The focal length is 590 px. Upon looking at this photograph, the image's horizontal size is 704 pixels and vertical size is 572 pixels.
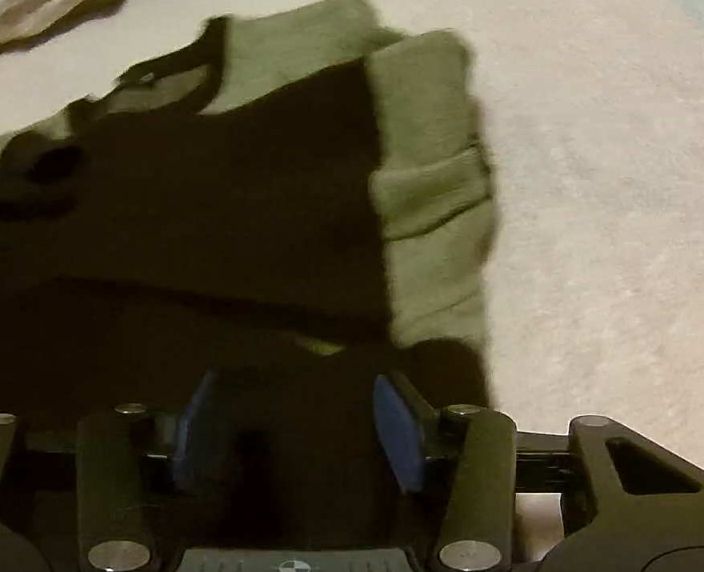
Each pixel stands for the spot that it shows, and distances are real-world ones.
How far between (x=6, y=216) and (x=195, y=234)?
14.6 centimetres

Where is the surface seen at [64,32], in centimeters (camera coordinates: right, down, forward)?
(-25.4, -22.6, 45.8)

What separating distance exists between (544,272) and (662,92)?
4.28 inches

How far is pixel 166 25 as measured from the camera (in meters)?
0.400

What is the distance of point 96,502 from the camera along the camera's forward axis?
66 millimetres

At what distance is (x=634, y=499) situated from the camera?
69 mm

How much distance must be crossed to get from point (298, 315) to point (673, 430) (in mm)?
124

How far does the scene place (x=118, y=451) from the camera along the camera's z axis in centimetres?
7.9

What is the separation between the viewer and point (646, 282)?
18.9 centimetres

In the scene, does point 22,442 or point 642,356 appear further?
point 642,356

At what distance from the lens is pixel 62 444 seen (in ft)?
0.271

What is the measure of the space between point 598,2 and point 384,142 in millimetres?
157

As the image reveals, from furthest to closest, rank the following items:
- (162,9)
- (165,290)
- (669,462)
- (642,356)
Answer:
1. (162,9)
2. (165,290)
3. (642,356)
4. (669,462)

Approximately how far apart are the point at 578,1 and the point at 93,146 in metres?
0.283

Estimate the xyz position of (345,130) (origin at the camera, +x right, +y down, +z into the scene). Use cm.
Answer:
(-0.2, -6.4, 24.4)

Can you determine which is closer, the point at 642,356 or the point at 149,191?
the point at 642,356

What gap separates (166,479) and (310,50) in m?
0.246

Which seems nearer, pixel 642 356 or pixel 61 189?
pixel 642 356

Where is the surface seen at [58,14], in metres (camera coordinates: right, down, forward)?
(-0.259, -0.242, 0.450)

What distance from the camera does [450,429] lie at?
9.8 cm

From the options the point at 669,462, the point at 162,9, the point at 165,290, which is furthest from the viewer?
the point at 162,9

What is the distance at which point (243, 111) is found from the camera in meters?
0.282

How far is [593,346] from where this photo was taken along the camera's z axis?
18.3 cm
